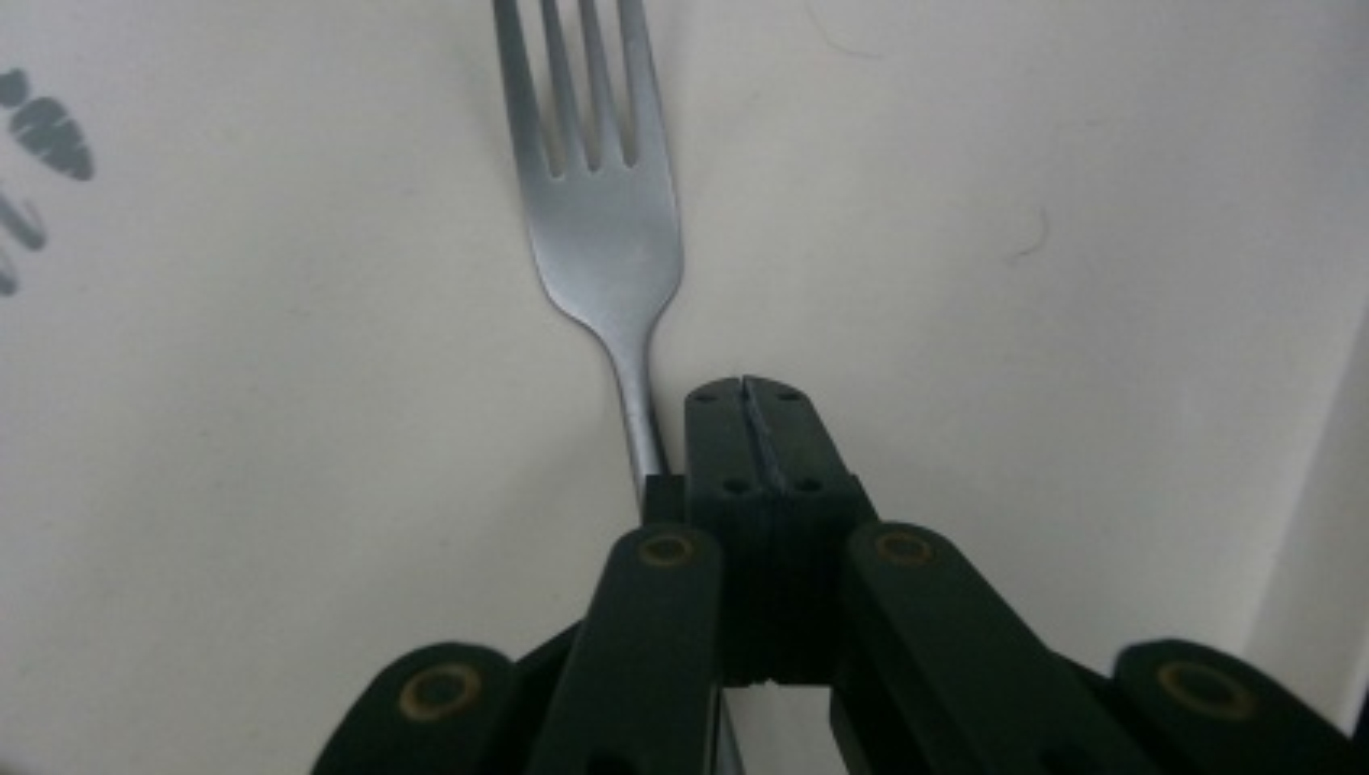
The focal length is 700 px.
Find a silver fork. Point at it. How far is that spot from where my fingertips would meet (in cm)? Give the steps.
Where the fingertips would meet: pixel (748, 428), depth ≈ 11.2 cm
Silver fork: pixel (595, 195), depth ≈ 11.4 cm
Forward = object depth - fingertip depth = 11.4 - 11.2 = 0.2 cm
Right of the fingertips ≈ -2.5 cm
Down from the fingertips ≈ -3.8 cm
Distance = sqrt(forward^2 + right^2 + down^2) = sqrt(0.2^2 + (-2.5)^2 + (-3.8)^2) = 4.6 cm
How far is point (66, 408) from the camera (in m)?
0.103
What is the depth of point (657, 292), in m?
0.114
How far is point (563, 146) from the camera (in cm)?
11.4
